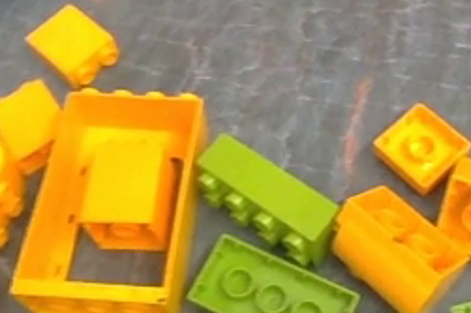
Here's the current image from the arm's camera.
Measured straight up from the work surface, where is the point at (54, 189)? 29mm
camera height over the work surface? 315mm
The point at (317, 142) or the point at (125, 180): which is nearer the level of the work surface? the point at (317, 142)
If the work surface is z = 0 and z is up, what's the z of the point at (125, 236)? 18mm
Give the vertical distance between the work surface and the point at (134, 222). 31mm
